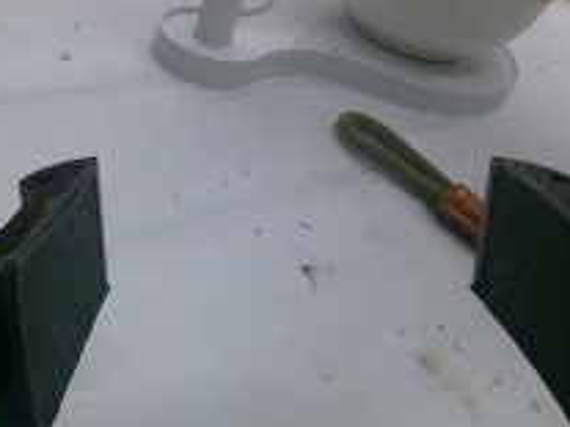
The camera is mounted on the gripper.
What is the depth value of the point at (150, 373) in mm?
172
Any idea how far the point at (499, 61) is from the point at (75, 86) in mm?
275
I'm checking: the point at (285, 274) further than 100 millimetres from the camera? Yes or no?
yes
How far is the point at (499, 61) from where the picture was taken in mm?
399
